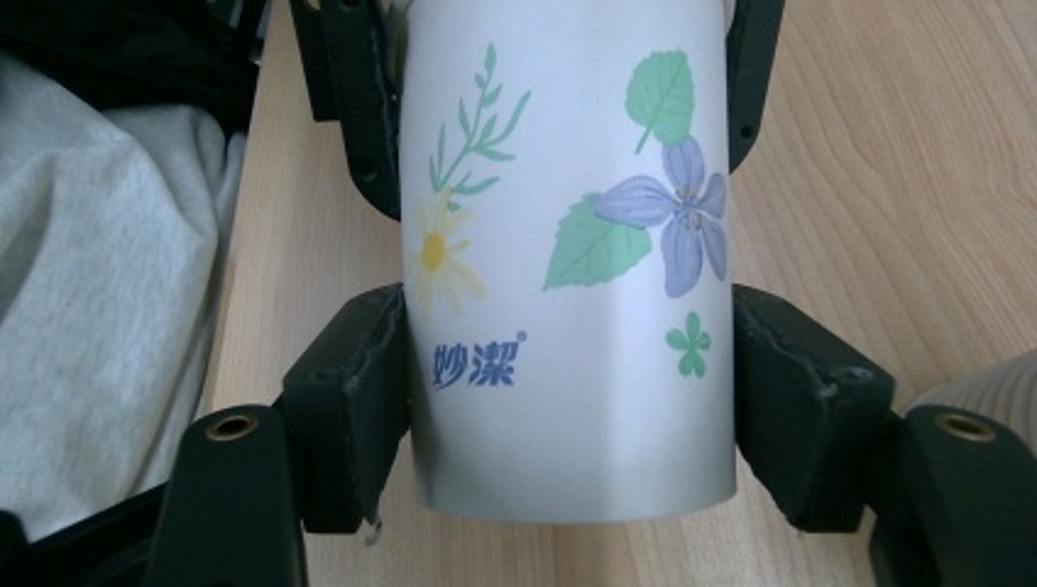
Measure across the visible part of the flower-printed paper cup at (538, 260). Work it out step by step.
Actual span ≈ 4.7 cm
Endpoints: (403, 263), (728, 257)
Span in the image = √((728 − 403)² + (263 − 257)²) = 325 px
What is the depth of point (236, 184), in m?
0.236
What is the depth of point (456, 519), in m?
0.165
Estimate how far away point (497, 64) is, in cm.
6.7
